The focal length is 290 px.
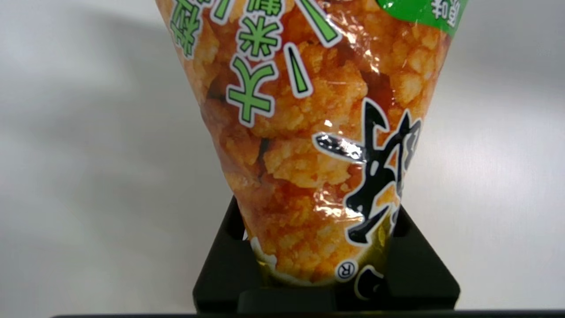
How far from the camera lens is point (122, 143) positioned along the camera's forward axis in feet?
0.579

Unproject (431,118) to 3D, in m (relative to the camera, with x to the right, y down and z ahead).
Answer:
(0.088, -0.027, 0.172)

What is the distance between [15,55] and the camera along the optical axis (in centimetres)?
17.5

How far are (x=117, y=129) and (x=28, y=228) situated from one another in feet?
0.286

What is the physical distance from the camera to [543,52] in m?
0.169

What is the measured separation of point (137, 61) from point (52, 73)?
0.179 feet

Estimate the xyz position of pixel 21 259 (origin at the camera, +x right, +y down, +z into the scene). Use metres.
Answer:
(-0.171, 0.062, 0.182)

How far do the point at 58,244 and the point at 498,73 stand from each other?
0.294 metres

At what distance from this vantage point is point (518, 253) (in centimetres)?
17.6

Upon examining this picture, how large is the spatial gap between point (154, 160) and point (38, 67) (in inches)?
3.61

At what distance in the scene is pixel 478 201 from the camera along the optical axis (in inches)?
6.86

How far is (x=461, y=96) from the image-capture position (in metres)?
0.171

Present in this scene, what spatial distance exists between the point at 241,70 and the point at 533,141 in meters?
0.196

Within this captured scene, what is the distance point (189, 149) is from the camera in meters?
0.176

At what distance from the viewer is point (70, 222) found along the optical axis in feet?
0.591

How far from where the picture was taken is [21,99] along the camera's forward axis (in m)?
0.176

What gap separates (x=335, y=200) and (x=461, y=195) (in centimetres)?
15.0

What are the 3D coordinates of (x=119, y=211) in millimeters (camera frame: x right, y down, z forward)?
(-106, 31, 179)
